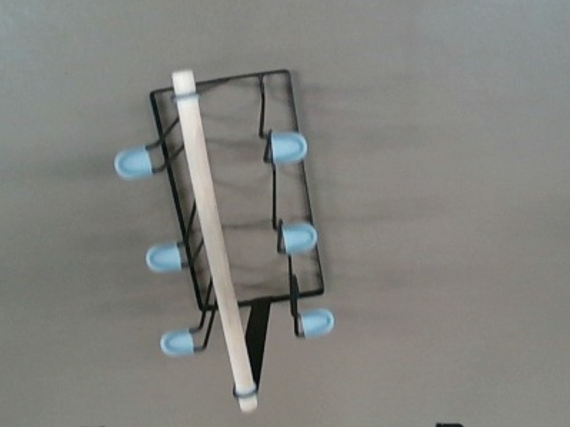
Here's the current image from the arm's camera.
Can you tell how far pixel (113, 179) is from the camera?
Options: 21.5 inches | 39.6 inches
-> 21.5 inches
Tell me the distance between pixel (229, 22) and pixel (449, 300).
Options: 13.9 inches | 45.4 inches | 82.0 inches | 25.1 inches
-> 13.9 inches
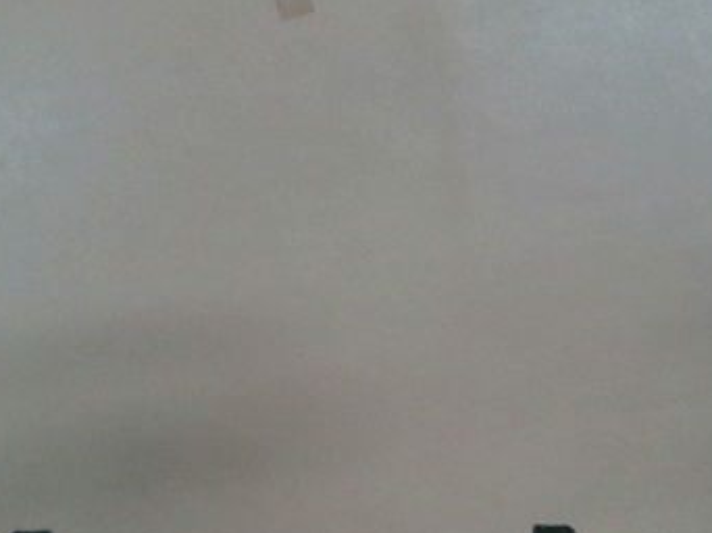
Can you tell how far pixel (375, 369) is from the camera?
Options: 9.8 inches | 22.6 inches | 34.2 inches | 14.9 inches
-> 22.6 inches
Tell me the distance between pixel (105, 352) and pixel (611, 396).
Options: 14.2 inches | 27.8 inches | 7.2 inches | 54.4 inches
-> 14.2 inches
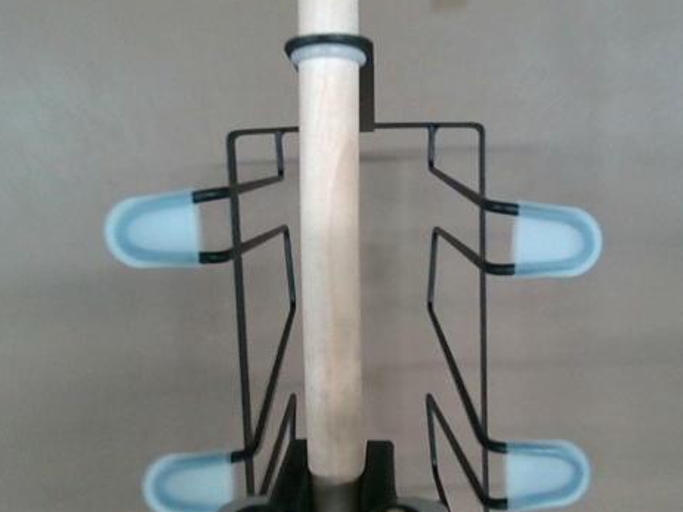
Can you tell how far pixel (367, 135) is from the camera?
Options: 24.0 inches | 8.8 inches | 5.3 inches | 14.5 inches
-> 14.5 inches
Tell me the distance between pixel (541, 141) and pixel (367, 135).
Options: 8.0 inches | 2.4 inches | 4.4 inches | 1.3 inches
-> 4.4 inches
